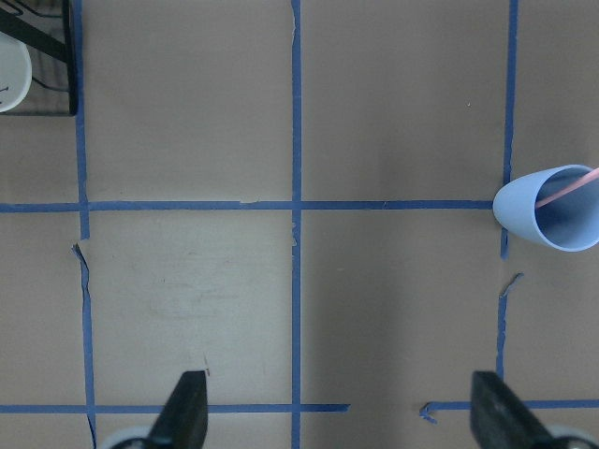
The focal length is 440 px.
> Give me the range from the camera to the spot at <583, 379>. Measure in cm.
51.7 cm
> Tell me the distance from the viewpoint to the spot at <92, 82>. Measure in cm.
47.8 cm
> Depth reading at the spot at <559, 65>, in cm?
48.5 cm
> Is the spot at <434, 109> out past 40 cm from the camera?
yes
